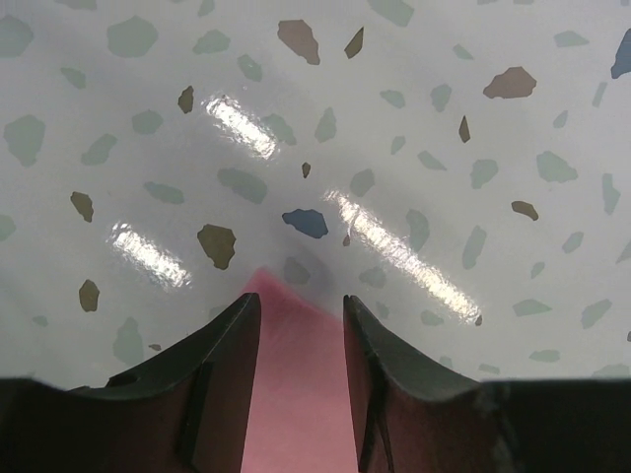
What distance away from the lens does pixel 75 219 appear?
15.5 centimetres

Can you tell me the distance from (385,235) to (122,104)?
0.387 ft

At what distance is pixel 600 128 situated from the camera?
0.165 m

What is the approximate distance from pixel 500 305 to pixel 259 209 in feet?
0.382

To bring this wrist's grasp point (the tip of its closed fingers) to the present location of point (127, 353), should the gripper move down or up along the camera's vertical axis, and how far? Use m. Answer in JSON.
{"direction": "down", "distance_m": 0.025}

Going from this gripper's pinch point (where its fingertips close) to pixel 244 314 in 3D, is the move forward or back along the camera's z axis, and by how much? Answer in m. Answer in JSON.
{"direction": "back", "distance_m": 0.030}

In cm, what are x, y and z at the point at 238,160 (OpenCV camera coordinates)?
(-3.4, -3.2, 15.6)

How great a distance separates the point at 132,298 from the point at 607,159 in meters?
0.215

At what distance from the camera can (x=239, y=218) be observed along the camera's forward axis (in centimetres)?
16.0

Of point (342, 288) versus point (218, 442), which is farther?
point (342, 288)

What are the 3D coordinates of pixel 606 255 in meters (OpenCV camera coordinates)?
(0.131, 0.007, 0.175)

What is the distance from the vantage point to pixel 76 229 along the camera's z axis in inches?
6.12

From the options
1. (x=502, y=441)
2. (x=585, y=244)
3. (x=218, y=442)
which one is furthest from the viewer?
(x=585, y=244)

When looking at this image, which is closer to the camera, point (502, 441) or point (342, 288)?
point (502, 441)

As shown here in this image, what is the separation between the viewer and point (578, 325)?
0.587 feet

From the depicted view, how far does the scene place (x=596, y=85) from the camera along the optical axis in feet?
0.532

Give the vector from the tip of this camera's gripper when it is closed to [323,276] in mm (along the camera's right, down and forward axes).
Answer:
(9, -9, 18)

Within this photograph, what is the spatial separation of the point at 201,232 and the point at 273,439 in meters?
0.100

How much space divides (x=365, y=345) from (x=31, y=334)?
150 mm

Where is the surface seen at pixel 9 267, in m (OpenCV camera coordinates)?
(-0.128, 0.011, 0.156)

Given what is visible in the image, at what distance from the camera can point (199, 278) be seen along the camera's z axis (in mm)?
162

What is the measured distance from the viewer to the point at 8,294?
6.19 inches

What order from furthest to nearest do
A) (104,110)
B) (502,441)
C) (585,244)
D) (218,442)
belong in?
(585,244) > (104,110) > (218,442) > (502,441)

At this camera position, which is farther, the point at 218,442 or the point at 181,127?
the point at 181,127

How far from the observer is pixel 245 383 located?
0.386ft

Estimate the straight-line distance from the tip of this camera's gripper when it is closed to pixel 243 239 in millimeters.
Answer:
37

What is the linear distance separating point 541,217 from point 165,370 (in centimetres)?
16.3
